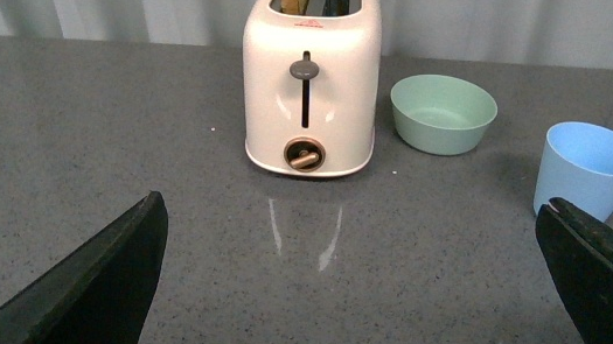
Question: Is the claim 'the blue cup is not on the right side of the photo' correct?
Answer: no

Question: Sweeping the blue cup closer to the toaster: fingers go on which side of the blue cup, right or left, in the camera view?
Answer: right

